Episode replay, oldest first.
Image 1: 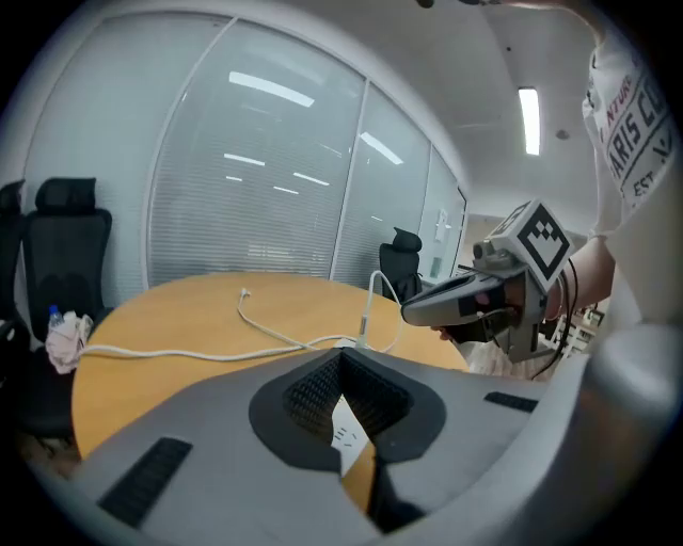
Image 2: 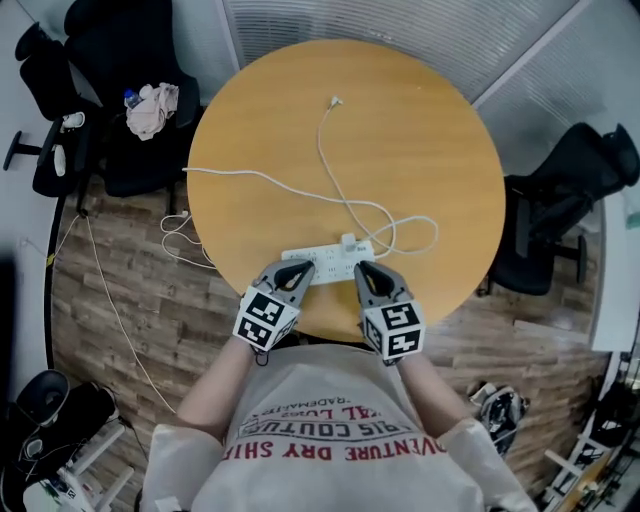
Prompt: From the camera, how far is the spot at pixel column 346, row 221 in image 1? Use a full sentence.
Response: From where the picture was taken, the spot at pixel column 346, row 221 in image 1 is about 105.4 cm away.

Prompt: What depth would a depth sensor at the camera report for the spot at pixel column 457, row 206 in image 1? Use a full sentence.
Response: Relative to the camera, the spot at pixel column 457, row 206 in image 1 sits at a depth of 234.8 cm.

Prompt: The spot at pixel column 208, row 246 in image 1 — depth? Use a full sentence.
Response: The spot at pixel column 208, row 246 in image 1 lies at roughly 64.4 cm from the camera.

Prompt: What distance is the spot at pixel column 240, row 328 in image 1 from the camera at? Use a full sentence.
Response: The camera sees the spot at pixel column 240, row 328 in image 1 at a depth of 31.5 cm.

